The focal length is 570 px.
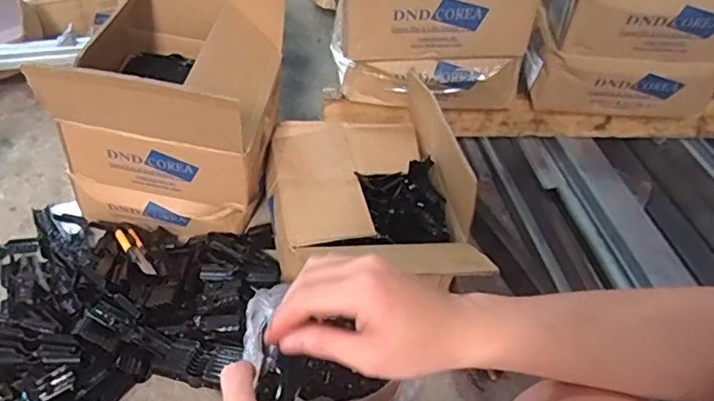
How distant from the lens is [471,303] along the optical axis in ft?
1.386

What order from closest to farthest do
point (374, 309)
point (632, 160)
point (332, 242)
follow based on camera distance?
point (374, 309), point (332, 242), point (632, 160)

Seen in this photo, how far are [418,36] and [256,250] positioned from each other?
18.05 inches

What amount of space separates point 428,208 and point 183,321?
44.0cm

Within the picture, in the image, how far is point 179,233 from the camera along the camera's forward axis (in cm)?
101.2

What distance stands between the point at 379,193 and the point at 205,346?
379 mm

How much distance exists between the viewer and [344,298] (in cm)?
38.8

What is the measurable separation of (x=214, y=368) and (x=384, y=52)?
59.1 cm

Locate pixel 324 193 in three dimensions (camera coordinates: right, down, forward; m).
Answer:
(-0.058, -0.011, 0.966)

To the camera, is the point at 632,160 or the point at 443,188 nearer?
the point at 443,188

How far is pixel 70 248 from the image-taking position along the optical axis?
3.135 ft

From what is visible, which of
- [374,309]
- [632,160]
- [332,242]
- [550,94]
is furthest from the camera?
[632,160]

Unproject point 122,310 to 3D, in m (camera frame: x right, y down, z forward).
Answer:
(-0.358, 0.168, 0.838)

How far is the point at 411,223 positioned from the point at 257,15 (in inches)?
17.47

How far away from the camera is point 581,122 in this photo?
1.195 m

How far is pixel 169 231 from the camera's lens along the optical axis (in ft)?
3.314

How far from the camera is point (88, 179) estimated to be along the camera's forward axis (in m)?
0.923

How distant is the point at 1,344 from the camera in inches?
30.57

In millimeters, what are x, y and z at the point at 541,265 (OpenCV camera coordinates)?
(320, 114, 1059)

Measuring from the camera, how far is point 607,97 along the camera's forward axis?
1111 millimetres

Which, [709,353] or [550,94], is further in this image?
[550,94]

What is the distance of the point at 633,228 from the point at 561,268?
0.150 metres
